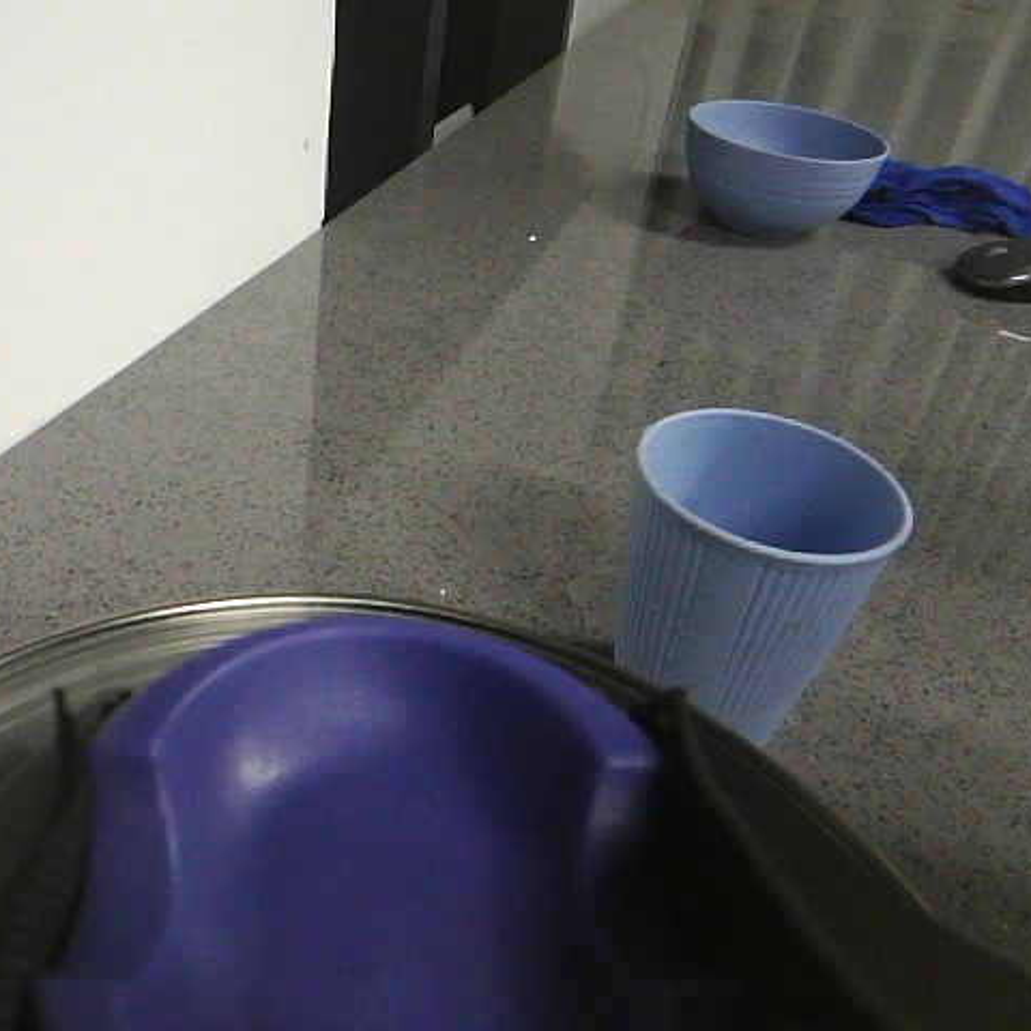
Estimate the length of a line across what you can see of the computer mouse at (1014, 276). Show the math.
True span ≈ 4.3 cm
Endpoints: (1014, 239), (1014, 299)
Span in pixels = 299 - 239 = 60 px
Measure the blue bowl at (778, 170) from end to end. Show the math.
True span ≈ 12.4 cm
Endpoints: (688, 156), (868, 186)
Span in pixels = √((868 - 688)² + (186 - 156)²) = 182 px
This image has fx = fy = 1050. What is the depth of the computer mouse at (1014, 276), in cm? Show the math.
Distance = focal length × true span / span in pixels = 1050 × 4.3 / 60 = 75.2 cm
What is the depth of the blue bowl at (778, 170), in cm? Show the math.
Distance = focal length × true span / span in pixels = 1050 × 12.4 / 182 = 71.5 cm
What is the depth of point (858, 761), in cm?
37.3
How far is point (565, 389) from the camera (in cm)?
57.3
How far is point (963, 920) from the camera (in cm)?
32.4
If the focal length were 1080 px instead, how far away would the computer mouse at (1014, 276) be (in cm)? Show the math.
Distance = focal length × true span / span in pixels = 1080 × 4.3 / 60 = 77.4 cm
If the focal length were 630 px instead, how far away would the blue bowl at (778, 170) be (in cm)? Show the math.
Distance = focal length × true span / span in pixels = 630 × 12.4 / 182 = 42.9 cm
